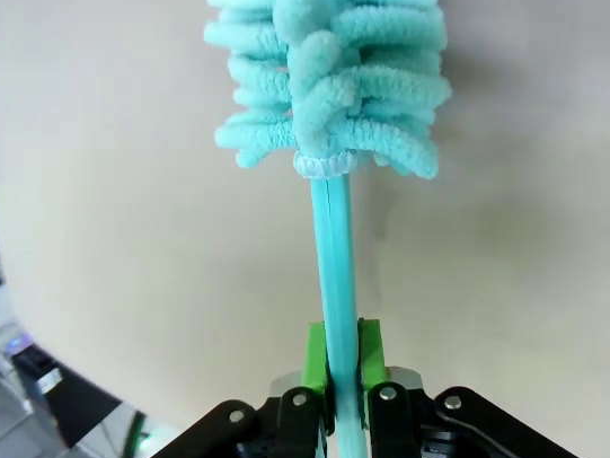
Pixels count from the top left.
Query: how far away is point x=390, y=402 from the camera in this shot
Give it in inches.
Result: 3.9 inches
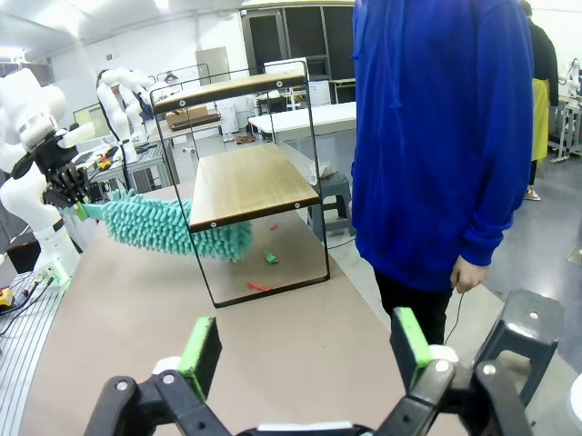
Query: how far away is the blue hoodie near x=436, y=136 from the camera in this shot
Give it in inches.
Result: 20.0 inches
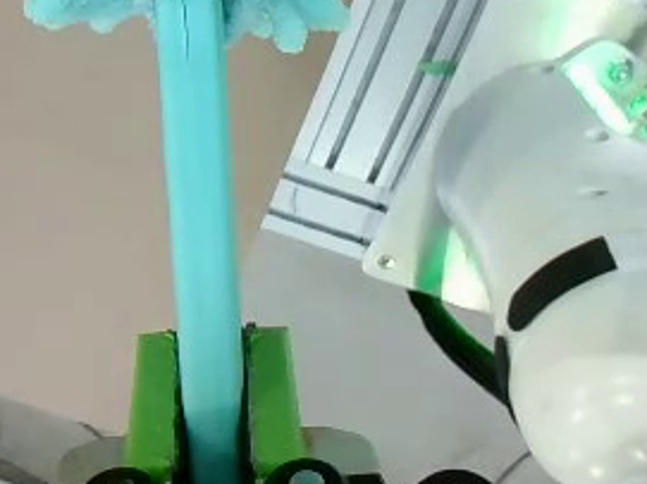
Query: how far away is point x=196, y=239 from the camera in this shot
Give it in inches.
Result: 5.0 inches
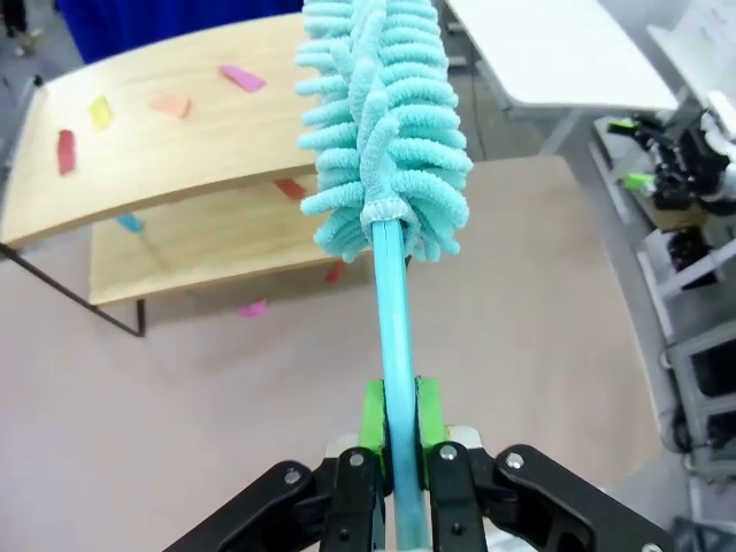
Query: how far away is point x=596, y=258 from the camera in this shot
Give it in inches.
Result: 26.9 inches
